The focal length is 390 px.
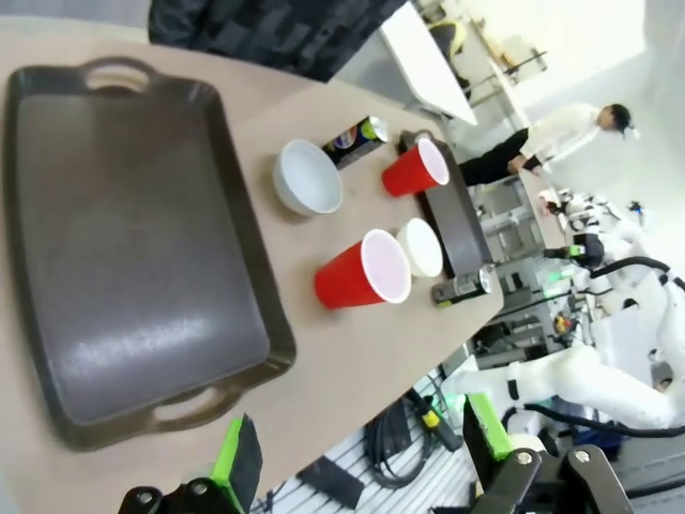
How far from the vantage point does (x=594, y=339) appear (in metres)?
2.183

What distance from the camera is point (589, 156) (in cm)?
405.4

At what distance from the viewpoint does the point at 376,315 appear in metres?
0.619

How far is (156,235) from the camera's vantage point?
0.378m

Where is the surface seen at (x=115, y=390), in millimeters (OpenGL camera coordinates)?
(-208, -117, -301)

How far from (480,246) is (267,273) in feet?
2.577

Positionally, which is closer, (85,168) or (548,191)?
(85,168)

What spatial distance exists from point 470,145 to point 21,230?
4134 millimetres

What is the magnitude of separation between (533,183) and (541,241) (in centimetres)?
39.5

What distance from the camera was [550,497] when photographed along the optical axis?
77 millimetres

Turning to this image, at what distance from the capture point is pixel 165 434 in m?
0.323

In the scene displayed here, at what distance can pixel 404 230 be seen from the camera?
0.678 m

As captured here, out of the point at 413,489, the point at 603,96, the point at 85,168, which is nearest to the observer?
the point at 85,168

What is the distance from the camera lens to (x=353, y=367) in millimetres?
547

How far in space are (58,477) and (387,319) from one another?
0.530 meters

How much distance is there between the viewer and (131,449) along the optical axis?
0.959ft

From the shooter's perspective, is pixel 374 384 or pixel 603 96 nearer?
pixel 374 384

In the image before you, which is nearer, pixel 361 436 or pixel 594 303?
pixel 361 436

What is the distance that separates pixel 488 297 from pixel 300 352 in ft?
2.315

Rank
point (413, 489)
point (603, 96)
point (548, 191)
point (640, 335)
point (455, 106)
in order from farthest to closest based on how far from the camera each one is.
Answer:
point (603, 96)
point (548, 191)
point (640, 335)
point (455, 106)
point (413, 489)

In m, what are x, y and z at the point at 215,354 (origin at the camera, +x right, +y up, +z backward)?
(-0.135, -0.099, -0.393)

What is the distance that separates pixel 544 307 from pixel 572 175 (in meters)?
2.889

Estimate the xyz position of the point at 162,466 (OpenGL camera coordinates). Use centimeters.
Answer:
(-17.2, -19.5, -30.8)
